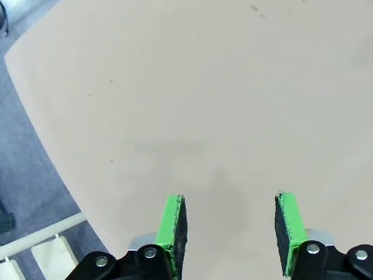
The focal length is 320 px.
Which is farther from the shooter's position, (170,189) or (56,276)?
(56,276)

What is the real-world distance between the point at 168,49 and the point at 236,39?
80 mm

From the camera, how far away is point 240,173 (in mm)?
356

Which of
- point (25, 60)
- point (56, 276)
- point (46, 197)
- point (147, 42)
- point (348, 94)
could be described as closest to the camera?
point (348, 94)

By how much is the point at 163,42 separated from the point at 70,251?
1118 mm

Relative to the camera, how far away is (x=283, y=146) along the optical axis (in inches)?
13.60

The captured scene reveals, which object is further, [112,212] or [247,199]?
[112,212]

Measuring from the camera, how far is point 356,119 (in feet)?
1.076

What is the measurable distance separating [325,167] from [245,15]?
19.8 centimetres

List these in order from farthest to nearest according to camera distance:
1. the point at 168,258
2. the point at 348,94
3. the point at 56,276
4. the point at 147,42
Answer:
1. the point at 56,276
2. the point at 147,42
3. the point at 348,94
4. the point at 168,258

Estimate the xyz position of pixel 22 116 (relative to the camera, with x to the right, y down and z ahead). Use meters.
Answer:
(-0.779, -0.101, 1.381)

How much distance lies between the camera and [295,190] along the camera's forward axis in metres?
0.345

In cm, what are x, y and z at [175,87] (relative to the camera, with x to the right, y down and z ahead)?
(-1.3, -6.0, 36.4)

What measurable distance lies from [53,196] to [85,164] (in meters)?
1.108

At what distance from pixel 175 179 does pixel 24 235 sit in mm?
1368

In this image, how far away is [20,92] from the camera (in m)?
0.405

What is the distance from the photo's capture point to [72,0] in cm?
38.4

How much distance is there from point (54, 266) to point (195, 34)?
1228 millimetres

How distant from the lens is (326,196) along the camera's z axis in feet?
1.111

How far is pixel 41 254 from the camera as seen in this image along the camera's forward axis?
1227mm

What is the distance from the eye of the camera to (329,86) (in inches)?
13.08

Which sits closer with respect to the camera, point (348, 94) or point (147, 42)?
point (348, 94)

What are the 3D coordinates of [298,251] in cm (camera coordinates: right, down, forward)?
(3.9, 4.0, 10.4)
